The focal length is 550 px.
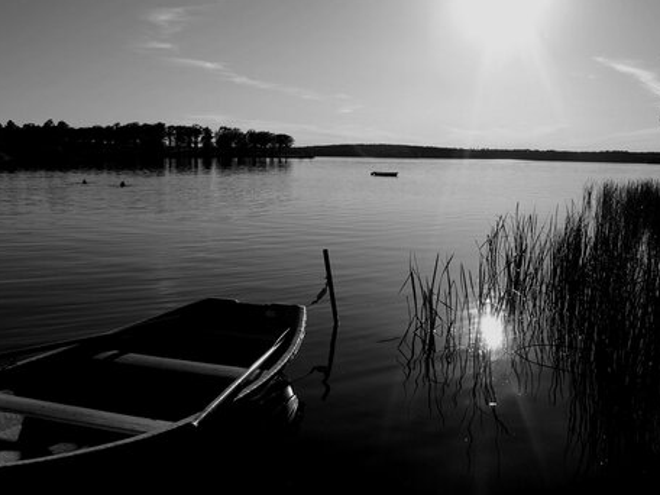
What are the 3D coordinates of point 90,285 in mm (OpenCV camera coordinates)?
(-7156, 1145, 16225)

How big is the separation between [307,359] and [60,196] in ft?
135

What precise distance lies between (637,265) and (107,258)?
57.5ft

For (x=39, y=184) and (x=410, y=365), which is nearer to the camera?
(x=410, y=365)

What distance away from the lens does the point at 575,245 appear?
12152mm

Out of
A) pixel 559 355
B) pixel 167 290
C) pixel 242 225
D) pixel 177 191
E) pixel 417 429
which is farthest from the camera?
pixel 177 191

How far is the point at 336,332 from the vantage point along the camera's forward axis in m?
12.6

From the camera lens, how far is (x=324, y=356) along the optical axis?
1108 cm

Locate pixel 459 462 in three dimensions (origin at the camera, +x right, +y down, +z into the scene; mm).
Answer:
(1687, 2799, 7131)

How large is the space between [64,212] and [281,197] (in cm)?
1981

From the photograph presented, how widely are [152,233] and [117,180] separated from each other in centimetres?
4852

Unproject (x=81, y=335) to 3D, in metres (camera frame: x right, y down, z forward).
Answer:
(-5.43, 1.92, 11.89)

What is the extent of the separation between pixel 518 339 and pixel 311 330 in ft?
15.0

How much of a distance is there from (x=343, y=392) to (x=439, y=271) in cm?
1181

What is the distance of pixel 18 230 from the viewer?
26.6m

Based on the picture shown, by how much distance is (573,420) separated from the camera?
8.13m

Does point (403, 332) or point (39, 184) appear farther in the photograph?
point (39, 184)

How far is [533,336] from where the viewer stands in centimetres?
1164

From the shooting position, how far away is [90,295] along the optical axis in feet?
49.6

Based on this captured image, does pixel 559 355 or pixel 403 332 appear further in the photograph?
pixel 403 332

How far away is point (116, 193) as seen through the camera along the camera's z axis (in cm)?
5062

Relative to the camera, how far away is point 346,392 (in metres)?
9.32

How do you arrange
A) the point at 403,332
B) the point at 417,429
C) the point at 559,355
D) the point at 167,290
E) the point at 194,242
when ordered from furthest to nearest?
the point at 194,242 → the point at 167,290 → the point at 403,332 → the point at 559,355 → the point at 417,429
